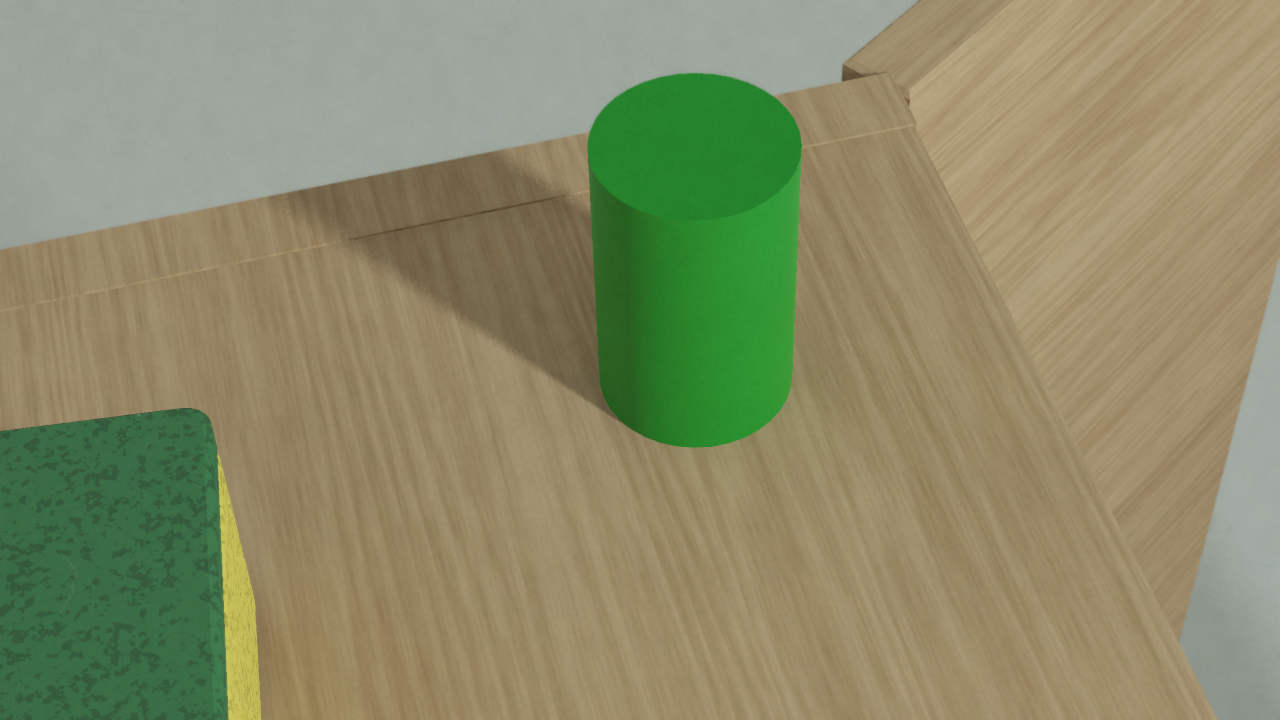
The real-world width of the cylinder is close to 0.028 metres.
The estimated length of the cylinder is 0.054 metres.
